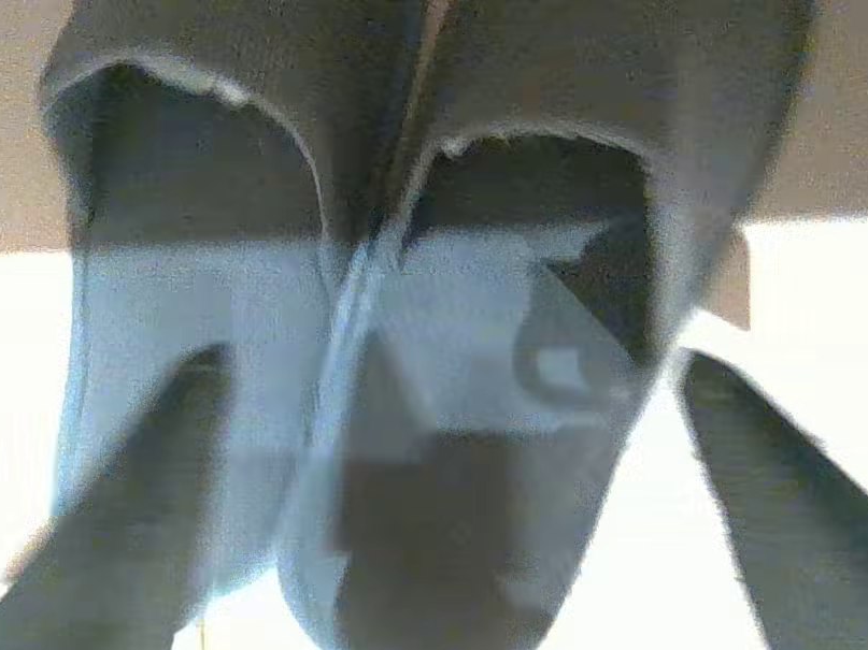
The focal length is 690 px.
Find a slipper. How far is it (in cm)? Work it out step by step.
Pixel: (475, 291)
Edge pixels: (365, 258), (659, 366)
Size in the image = sqrt((659 - 365)**2 + (366 - 258)**2) = 313 px
True size ~ 8.8 cm
Depth = focal length * true size / size in the image = 690 * 8.8 / 313 = 19.4 cm
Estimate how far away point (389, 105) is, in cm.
21.1
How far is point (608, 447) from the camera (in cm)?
18.1
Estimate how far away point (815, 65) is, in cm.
20.2
